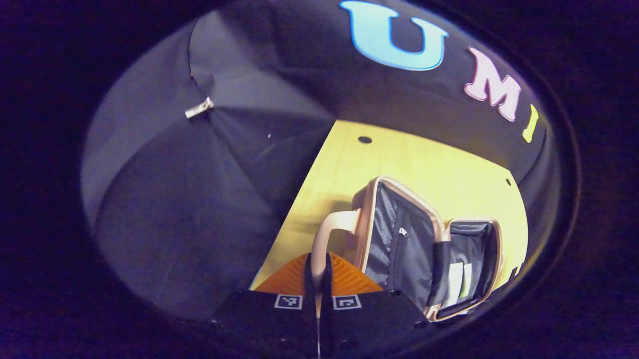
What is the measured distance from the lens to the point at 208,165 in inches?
15.13

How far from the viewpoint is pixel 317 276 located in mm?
96

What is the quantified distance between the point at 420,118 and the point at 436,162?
0.668ft

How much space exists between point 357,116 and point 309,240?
0.551m

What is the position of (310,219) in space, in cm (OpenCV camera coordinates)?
(-2.0, 9.8, 36.6)

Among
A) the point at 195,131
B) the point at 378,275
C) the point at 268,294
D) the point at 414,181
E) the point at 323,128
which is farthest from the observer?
the point at 323,128

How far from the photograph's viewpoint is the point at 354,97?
0.505 metres

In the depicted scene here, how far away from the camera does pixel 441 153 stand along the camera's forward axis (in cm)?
53.3

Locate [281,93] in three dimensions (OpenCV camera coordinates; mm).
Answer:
(-128, -346, 458)

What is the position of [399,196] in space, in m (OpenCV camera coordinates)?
(0.149, 0.030, 0.268)

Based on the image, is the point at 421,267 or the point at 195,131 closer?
the point at 421,267

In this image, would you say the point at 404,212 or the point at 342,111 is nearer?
the point at 404,212

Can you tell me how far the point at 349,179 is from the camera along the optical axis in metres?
0.448

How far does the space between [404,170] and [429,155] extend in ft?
0.621

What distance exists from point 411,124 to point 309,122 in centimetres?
41.8

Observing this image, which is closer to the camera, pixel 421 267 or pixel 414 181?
pixel 421 267

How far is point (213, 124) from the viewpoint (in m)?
0.360

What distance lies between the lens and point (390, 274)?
0.204 m

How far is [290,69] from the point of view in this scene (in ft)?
1.314

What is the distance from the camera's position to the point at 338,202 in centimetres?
39.7

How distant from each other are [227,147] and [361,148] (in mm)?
444

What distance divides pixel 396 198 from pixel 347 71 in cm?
46.6

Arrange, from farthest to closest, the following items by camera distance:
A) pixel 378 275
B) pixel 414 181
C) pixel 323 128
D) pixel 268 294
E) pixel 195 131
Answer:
pixel 323 128
pixel 414 181
pixel 195 131
pixel 378 275
pixel 268 294
